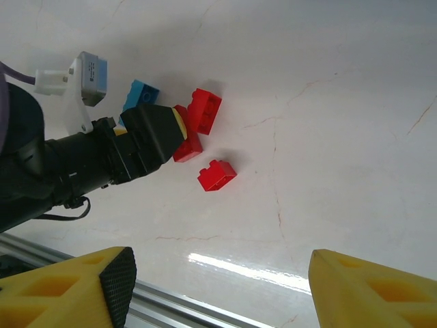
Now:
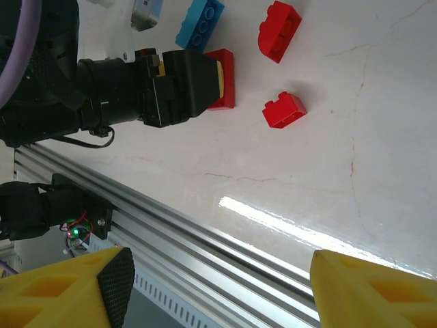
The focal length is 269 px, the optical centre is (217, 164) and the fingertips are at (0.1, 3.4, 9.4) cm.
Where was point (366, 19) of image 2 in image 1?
[269, 98]
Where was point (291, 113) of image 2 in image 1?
[222, 177]
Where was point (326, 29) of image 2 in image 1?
[241, 107]
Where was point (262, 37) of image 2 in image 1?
[190, 117]
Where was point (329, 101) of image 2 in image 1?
[252, 164]
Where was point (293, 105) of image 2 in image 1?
[222, 171]
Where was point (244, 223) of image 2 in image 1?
[198, 281]
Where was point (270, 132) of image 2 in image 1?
[207, 195]
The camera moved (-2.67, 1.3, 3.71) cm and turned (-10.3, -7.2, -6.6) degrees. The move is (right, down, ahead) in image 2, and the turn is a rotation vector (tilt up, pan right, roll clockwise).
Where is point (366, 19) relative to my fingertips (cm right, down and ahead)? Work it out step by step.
Match in image 1: (269, 98)
Lens distortion: small
With the camera's turn undone = (269, 98) rotated by (10.3, 7.2, 6.6) degrees = (321, 50)
Parallax in x = 321 − 366 = -45 px
Pixels from centre = 321 − 217 = 104 px
Depth = (focal length × move right − pixels from centre × move ahead) ÷ parallax = (269 × (-2.67) − 104 × 3.71) ÷ (-45) = (-718.23 − 385.84) ÷ (-45) = -1104.07 ÷ (-45) = 24.5 cm
Right of the camera ≈ 13.8 cm
Down from the camera ≈ -13.4 cm
Offset = (right, down, depth) − fingertips = (13.8, -13.4, 24.5) − (0.1, 3.4, 9.4) = (13.7, -16.8, 15.1) cm
Is that point where the fingertips would close? no
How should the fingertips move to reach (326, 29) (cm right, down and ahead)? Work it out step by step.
Match in image 1: (241, 107)
Lens distortion: small
With the camera's turn undone = (241, 107) rotated by (10.3, 7.2, 6.6) degrees = (288, 58)
Parallax in x = 288 − 326 = -38 px
Pixels from centre = 288 − 217 = 71 px
Depth = (focal length × move right − pixels from centre × move ahead) ÷ parallax = (269 × (-2.67) − 71 × 3.71) ÷ (-38) = (-718.23 − 263.41) ÷ (-38) = -981.64 ÷ (-38) = 25.8 cm
Right of the camera ≈ 10.6 cm
Down from the camera ≈ -13.0 cm
Offset = (right, down, depth) − fingertips = (10.6, -13.0, 25.8) − (0.1, 3.4, 9.4) = (10.5, -16.4, 16.4) cm
Is that point where the fingertips would close? no
